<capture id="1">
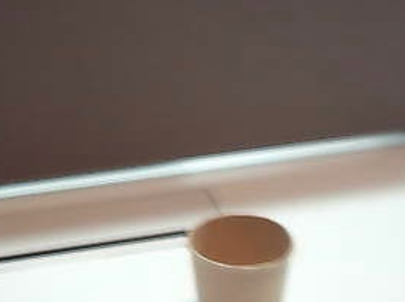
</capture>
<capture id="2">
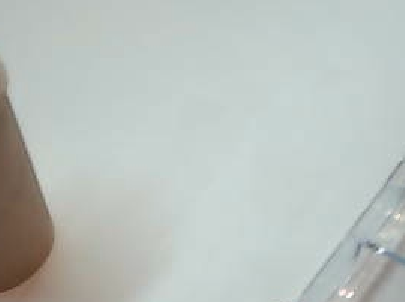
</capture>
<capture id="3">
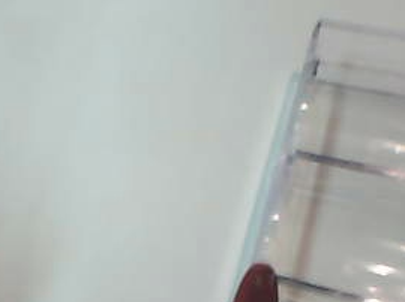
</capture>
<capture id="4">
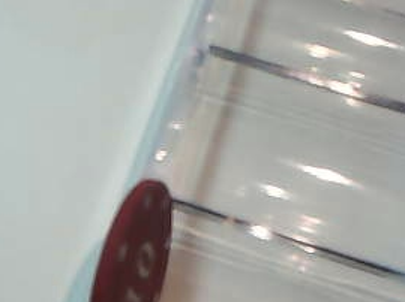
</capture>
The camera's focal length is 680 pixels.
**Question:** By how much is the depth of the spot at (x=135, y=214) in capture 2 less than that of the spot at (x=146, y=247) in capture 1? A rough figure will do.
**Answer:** 337mm

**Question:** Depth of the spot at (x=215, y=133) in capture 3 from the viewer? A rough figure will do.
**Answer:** 228mm

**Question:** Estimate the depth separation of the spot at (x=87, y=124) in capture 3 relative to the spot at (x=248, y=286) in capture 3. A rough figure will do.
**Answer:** 73mm

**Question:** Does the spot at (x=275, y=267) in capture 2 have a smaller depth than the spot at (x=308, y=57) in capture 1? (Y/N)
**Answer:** Y

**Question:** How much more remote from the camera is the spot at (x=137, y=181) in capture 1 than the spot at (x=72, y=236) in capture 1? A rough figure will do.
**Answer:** 115mm

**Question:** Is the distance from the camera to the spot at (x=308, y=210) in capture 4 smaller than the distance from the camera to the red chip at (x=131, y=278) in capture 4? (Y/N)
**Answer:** N

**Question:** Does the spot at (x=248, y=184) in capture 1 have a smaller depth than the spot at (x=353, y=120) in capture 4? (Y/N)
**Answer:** N

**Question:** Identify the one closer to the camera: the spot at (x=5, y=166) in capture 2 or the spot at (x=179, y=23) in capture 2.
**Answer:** the spot at (x=5, y=166) in capture 2

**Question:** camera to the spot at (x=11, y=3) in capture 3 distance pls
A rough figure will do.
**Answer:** 263mm

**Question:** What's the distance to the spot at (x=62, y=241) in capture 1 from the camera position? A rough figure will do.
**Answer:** 651mm

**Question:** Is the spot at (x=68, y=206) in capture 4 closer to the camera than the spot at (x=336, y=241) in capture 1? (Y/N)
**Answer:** Y

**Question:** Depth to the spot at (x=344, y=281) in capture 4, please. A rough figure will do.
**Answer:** 155mm

